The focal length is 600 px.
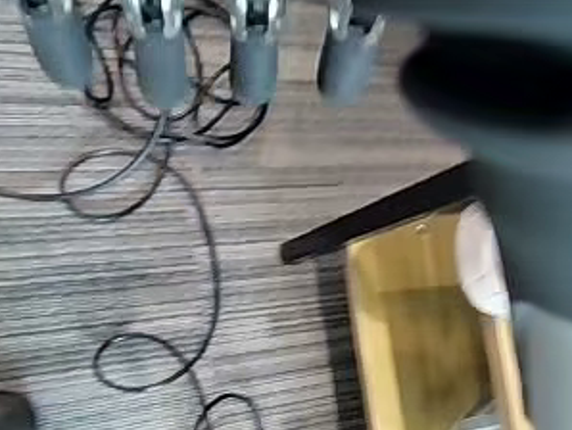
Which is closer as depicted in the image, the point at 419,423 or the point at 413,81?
the point at 413,81

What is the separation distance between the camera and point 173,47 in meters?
0.15

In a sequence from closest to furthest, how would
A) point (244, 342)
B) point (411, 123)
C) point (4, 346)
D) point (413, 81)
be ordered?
1. point (413, 81)
2. point (4, 346)
3. point (244, 342)
4. point (411, 123)

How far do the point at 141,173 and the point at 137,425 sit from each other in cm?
26.1

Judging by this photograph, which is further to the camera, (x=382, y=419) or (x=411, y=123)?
(x=411, y=123)

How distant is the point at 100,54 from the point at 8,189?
174 mm

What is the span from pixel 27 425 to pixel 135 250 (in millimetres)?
200

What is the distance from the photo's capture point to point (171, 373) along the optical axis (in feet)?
1.94

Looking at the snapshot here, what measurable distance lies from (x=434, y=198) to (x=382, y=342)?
0.667ft

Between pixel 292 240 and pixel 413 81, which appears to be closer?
pixel 413 81

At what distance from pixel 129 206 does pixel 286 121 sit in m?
0.22

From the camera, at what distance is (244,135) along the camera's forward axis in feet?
2.28

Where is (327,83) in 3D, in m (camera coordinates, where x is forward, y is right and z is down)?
(0.156, 0.009, -0.032)

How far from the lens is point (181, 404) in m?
0.59

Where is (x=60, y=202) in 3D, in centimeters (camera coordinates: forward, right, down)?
(58.2, -22.6, -1.3)

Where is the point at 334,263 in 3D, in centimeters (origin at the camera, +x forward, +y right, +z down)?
(71.2, 5.6, 5.9)

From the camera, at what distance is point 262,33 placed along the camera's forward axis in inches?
6.08

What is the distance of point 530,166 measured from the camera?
75 mm

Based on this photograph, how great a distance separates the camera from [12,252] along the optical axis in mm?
550

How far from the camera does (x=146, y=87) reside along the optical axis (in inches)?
6.60

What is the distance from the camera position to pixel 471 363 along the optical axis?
0.64 meters

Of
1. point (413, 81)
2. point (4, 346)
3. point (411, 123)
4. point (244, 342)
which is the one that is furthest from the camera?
point (411, 123)

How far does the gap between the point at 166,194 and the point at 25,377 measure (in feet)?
0.77
